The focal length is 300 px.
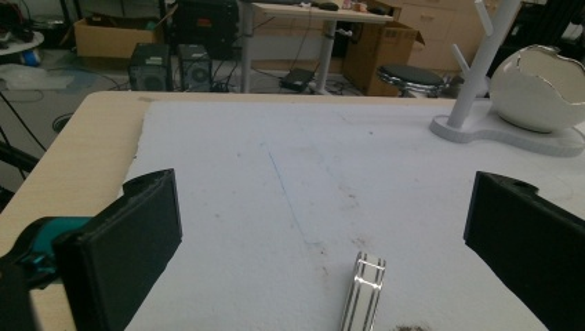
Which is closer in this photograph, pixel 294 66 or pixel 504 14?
pixel 504 14

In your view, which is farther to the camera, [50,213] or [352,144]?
[352,144]

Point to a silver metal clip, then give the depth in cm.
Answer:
[363, 293], 16.9 cm

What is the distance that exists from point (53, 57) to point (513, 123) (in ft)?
10.143

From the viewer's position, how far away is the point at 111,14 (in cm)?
239.1

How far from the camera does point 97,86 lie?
2.041m

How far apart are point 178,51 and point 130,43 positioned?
0.893 meters

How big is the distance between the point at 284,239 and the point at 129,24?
2728mm

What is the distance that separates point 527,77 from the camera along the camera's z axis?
39.6 centimetres

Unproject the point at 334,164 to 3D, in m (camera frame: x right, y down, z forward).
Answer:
(0.046, 0.001, 0.316)

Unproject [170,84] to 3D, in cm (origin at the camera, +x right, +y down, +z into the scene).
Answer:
(-60.2, -39.6, 148.2)

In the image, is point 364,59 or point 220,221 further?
point 364,59

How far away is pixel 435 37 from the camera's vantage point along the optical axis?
9.597 feet

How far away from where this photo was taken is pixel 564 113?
1.275 feet

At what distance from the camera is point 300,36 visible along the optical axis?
2.501 meters

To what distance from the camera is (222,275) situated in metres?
0.191

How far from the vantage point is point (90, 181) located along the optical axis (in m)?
0.276

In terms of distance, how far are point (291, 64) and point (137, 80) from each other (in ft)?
5.030
